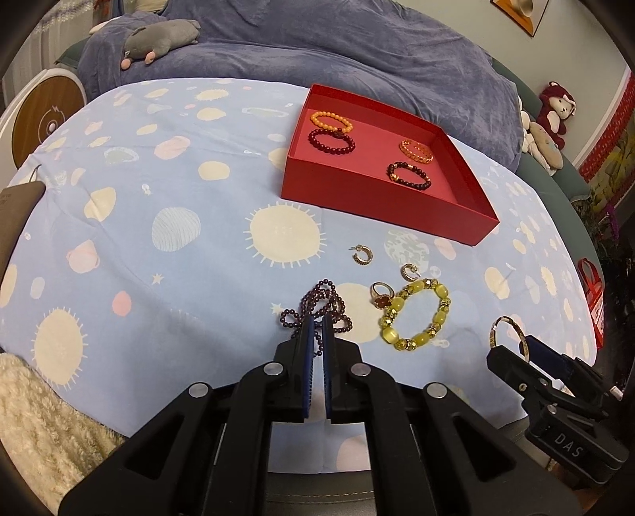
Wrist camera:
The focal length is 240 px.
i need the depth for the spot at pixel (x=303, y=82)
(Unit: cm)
approx. 71.6cm
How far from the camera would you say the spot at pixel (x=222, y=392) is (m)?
approx. 0.072m
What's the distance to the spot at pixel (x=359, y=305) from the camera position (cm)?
approx. 18.4cm
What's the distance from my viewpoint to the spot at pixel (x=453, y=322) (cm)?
approx. 19.4cm
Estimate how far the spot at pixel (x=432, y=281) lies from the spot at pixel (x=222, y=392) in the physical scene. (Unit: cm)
approx. 20.1cm
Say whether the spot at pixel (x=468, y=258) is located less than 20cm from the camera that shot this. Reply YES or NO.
NO
